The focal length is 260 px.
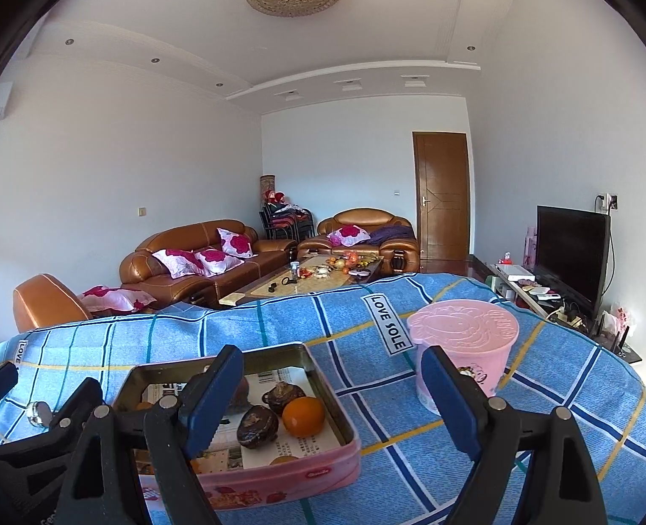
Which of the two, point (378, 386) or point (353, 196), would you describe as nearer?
point (378, 386)

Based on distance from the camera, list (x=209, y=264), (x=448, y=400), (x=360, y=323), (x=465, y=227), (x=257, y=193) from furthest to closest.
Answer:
(x=257, y=193) → (x=465, y=227) → (x=209, y=264) → (x=360, y=323) → (x=448, y=400)

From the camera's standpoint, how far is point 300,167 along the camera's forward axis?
168.23 inches

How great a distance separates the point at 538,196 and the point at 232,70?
380.8cm

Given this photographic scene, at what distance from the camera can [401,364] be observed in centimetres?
27.6

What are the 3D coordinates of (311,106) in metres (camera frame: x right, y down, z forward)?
(-0.220, -2.773, 4.016)

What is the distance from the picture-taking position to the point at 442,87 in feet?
10.164

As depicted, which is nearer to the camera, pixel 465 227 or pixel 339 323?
pixel 339 323

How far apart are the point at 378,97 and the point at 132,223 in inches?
158.63

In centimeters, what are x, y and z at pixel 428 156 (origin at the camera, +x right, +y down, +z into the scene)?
(168.6, -172.2, 371.0)

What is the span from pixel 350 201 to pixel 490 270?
2407 millimetres

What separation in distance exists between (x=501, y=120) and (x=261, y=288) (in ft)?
10.353

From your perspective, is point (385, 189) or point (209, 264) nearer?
point (209, 264)

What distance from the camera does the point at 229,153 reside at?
11.678ft

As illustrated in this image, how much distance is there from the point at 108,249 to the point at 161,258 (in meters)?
0.611

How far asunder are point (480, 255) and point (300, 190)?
3.119m

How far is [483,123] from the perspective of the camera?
9.133 ft

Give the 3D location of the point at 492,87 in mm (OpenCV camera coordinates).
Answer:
(2069, -2220, 2166)

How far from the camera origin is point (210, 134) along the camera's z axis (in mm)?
3124

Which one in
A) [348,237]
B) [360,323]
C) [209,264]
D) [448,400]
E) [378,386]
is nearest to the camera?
[448,400]

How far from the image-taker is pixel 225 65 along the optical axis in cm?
242.4

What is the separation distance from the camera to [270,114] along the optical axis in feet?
13.854

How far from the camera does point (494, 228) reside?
2893 mm
